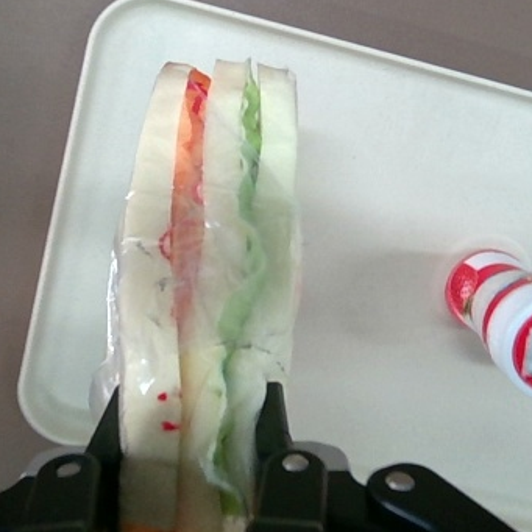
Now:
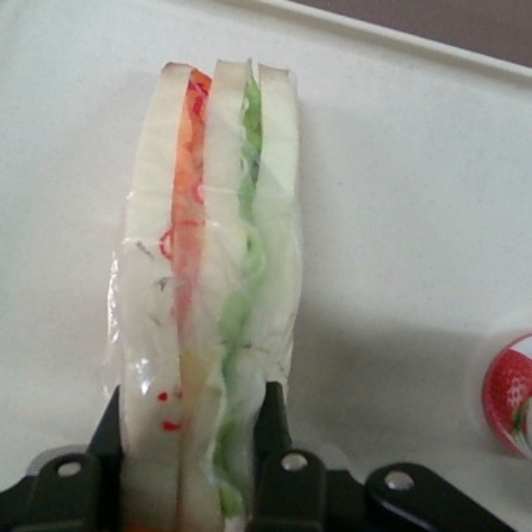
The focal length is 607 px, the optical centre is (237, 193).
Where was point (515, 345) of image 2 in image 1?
[467, 260]
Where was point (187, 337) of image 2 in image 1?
moved
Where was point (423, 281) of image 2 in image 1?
[409, 221]
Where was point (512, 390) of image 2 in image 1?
[464, 289]
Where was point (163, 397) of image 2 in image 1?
moved
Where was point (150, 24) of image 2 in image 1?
[220, 49]
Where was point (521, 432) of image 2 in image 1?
[468, 314]
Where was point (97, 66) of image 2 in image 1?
hidden
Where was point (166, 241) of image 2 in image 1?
moved
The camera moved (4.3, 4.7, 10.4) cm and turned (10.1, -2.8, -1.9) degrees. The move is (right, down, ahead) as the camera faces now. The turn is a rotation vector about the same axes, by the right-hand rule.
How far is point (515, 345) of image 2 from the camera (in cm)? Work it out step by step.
Match in image 1: (467, 260)
Lens distortion: small
Corrected for the turn = (467, 260) rotated by (-10.1, 2.8, 1.9) degrees = (507, 383)
Parallax in y = 383 - 345 = 38 px
Pixels from centre = 383 - 193 = 190 px
Depth = (focal length * move down - pixels from centre * move ahead) / parallax = (607 * 4.7 - 190 * 10.4) / 38 = (2852.9 - 1976) / 38 = 876.9 / 38 = 23.1 cm
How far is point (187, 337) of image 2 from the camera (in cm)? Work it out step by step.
Match in image 1: it moved, so can't triangulate
Depth ≈ 14.4 cm
